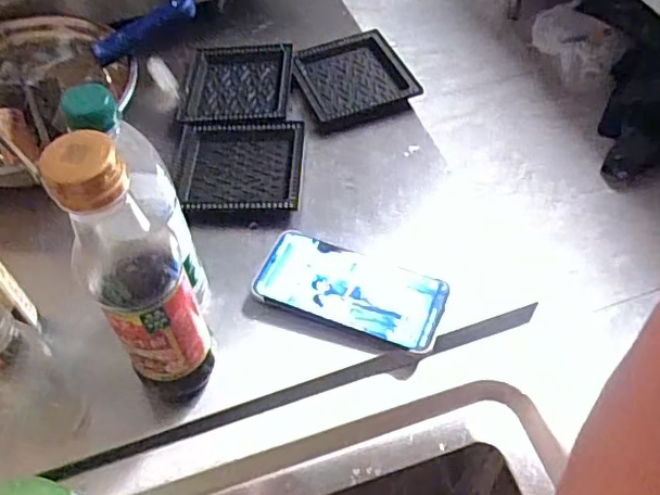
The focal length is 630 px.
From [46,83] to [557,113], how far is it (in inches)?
68.89

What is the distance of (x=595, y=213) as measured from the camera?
1.86 m

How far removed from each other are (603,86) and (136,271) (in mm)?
2059

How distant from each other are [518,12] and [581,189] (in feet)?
3.21

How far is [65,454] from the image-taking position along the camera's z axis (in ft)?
1.77

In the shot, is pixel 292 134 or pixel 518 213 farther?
pixel 518 213

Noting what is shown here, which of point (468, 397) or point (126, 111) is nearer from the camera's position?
point (468, 397)

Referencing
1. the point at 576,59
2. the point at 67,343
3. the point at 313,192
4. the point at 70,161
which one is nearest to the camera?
the point at 70,161

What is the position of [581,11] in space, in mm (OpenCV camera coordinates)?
(863, -811, 2170)

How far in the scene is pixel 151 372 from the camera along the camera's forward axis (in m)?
0.48

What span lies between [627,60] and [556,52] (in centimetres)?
22.5

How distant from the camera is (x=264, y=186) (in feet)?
2.16

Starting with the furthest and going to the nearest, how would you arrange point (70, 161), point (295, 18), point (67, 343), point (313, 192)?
point (295, 18), point (313, 192), point (67, 343), point (70, 161)

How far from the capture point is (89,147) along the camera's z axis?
349 mm

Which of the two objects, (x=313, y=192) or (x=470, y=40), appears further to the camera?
(x=470, y=40)

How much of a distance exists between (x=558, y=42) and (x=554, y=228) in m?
0.72

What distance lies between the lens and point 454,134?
2091mm

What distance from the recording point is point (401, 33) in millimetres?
2418

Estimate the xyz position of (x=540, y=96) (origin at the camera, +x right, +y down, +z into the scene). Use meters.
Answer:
(0.717, -0.517, 2.156)

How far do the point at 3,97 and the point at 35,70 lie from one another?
0.05 metres

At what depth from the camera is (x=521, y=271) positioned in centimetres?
173.1

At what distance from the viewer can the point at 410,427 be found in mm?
520

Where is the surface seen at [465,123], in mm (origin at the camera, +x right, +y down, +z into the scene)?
(452, -415, 2112)
